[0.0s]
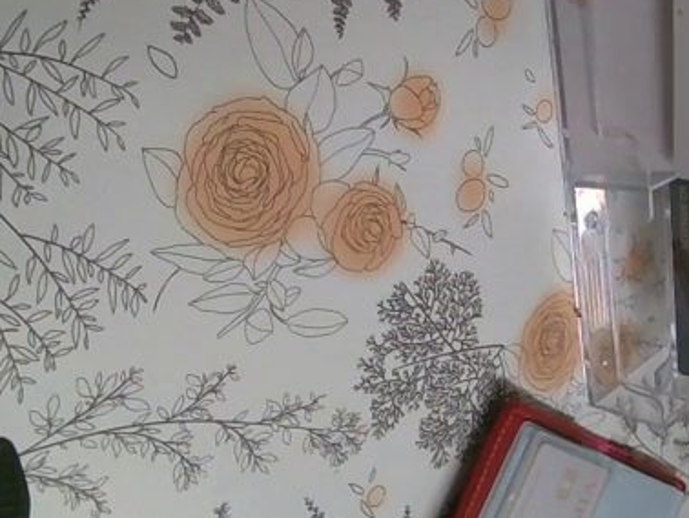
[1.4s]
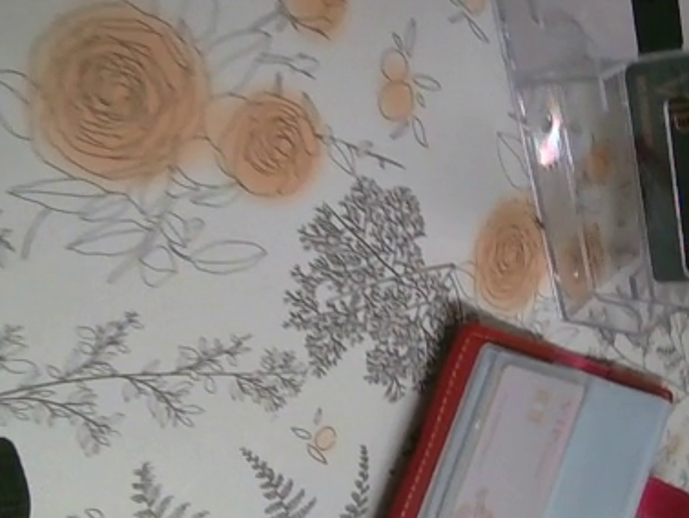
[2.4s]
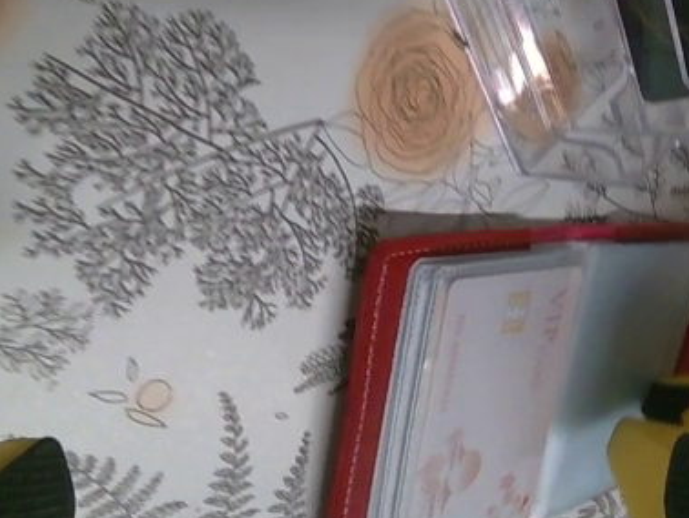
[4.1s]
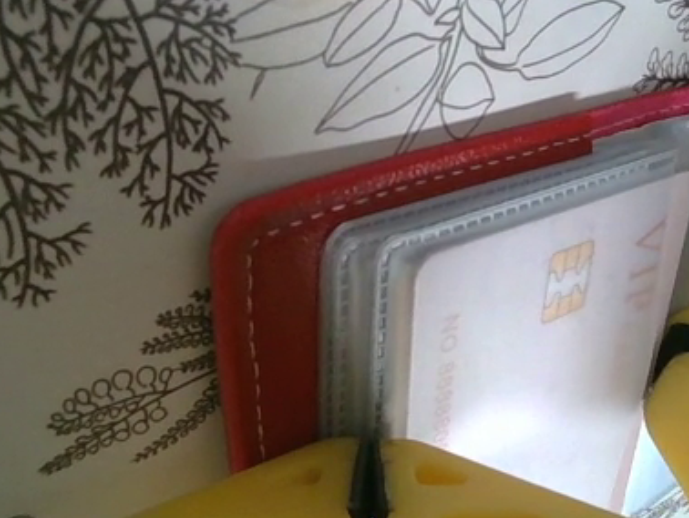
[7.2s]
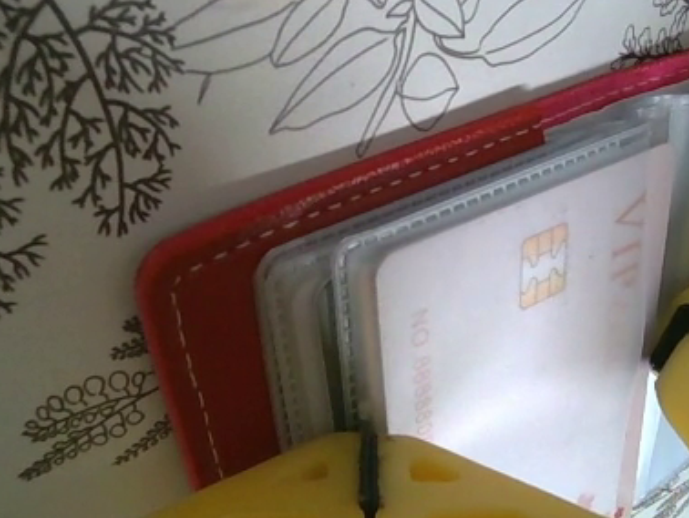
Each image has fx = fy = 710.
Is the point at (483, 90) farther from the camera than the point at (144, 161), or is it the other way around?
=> The point at (483, 90)
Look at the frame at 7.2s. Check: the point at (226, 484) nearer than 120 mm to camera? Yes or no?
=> Yes
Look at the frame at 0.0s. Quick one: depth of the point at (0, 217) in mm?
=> About 151 mm
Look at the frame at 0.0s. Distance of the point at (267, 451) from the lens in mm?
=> About 206 mm
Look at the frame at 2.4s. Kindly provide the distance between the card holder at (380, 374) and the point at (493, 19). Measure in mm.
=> About 92 mm
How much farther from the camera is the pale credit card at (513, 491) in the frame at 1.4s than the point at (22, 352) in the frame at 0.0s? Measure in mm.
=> 98 mm
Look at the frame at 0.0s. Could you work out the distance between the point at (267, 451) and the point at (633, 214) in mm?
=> About 174 mm
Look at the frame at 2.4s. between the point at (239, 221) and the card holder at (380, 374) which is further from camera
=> The card holder at (380, 374)
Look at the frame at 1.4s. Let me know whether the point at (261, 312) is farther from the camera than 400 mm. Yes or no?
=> No
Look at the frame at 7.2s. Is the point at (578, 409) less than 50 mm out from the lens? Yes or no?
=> No
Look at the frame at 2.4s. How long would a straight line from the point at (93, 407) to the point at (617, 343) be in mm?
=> About 166 mm
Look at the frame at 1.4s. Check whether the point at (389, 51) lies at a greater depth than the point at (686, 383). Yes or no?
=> No
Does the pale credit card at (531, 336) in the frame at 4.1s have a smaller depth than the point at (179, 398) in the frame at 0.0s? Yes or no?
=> Yes
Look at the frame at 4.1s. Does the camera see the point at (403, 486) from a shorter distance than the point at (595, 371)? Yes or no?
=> Yes
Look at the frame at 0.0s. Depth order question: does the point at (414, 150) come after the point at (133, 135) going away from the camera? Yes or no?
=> Yes
